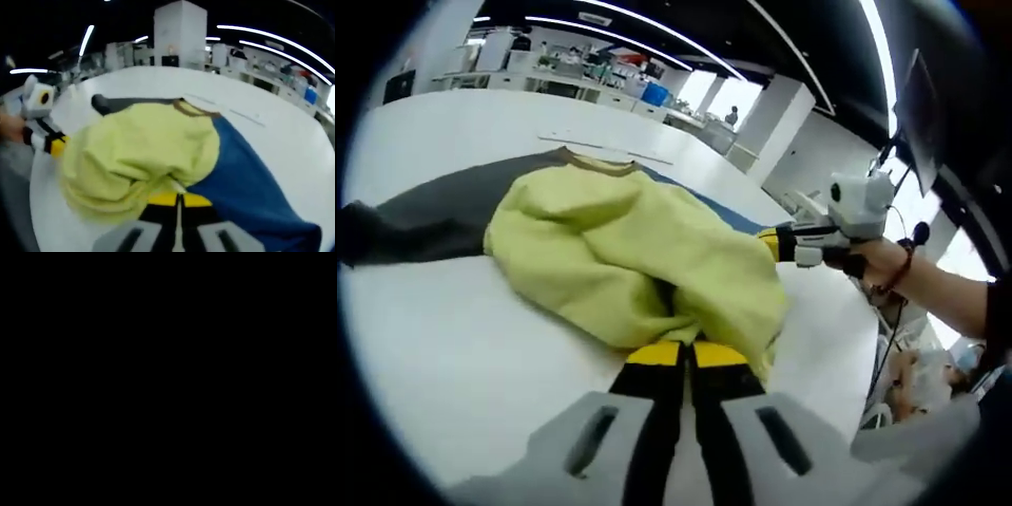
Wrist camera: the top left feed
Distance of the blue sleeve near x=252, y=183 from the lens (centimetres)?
Approx. 12.2 cm.
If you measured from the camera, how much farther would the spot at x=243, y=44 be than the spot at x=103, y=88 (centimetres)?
Approx. 292.8 cm.
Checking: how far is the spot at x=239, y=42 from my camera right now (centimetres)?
Approx. 353.3 cm.
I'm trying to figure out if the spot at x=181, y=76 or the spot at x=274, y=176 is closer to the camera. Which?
The spot at x=274, y=176.
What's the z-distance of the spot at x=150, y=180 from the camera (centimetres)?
Approx. 13.7 cm.
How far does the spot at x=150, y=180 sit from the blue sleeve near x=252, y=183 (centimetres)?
Approx. 14.1 cm.
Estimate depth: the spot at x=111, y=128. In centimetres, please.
Approx. 14.6 cm.
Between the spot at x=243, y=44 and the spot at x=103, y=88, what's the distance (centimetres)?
Approx. 568.9 cm.
